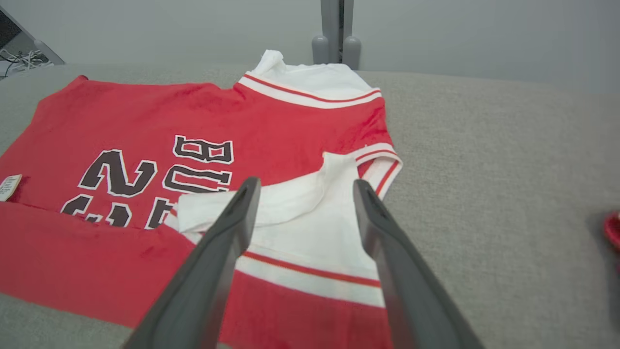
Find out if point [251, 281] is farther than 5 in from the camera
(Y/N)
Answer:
Y.
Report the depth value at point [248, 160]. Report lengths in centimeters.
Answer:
21.1 cm, roughly.
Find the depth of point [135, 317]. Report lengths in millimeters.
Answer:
152 mm.
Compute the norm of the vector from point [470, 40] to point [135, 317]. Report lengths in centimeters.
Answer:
Somewhere around 64.0 cm.
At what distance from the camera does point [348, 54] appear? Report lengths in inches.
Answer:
21.0 in, roughly.
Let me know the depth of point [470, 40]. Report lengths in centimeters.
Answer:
It's 45.7 cm away.
